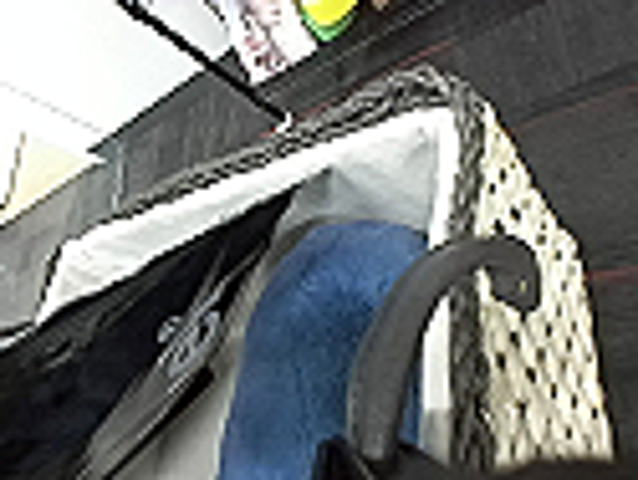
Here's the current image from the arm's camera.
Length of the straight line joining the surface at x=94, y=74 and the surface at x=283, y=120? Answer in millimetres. Roughly 843 millimetres
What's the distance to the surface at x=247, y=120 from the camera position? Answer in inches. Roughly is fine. Roughly 59 inches
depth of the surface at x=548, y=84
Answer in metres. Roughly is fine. Roughly 0.93 metres
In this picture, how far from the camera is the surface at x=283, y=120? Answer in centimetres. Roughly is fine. Roughly 123 centimetres
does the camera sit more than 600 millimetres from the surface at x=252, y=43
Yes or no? Yes
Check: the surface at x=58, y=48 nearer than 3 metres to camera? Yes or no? Yes
